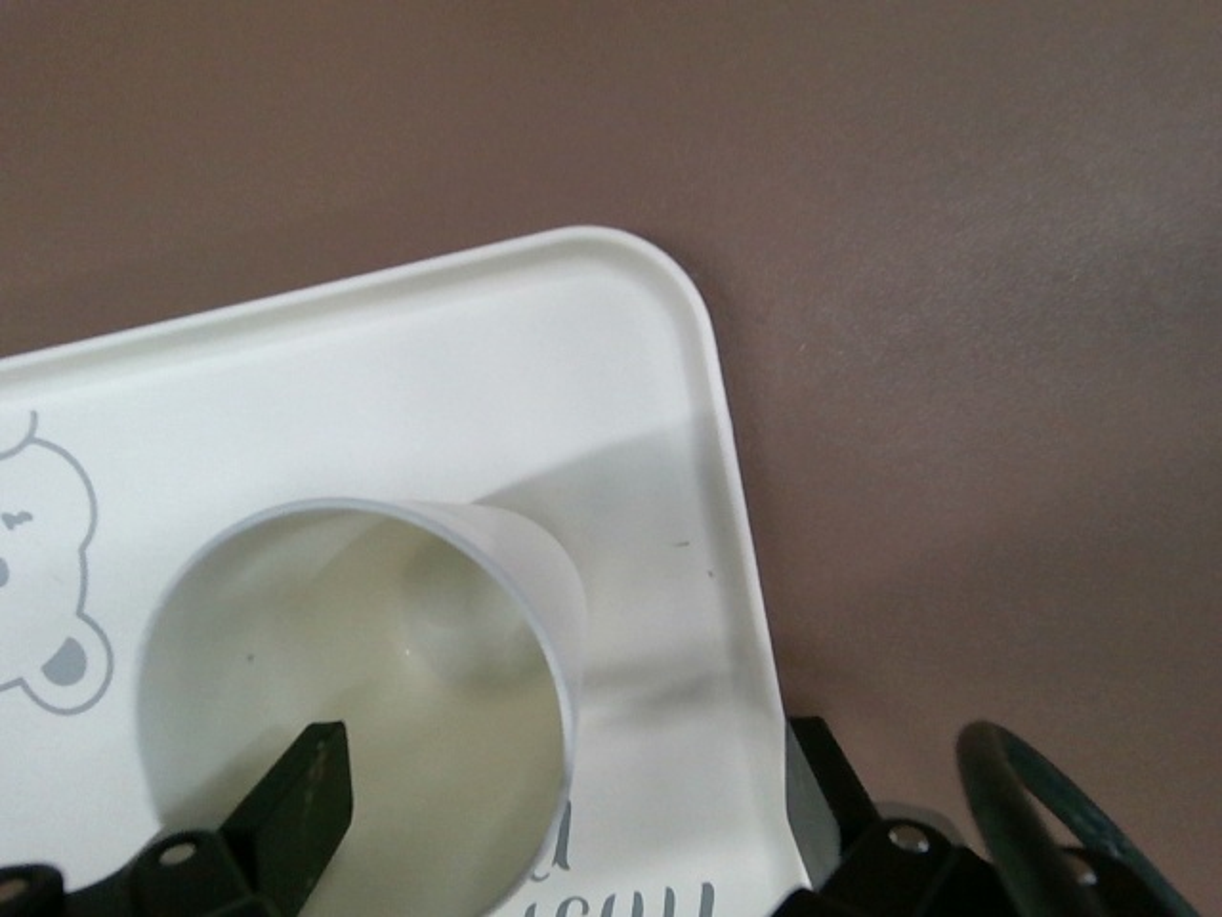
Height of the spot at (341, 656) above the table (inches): 1.3
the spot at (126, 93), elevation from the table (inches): 0.0
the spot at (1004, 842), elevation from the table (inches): 3.8
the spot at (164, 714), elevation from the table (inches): 3.2
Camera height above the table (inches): 7.8
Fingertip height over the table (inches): 1.6
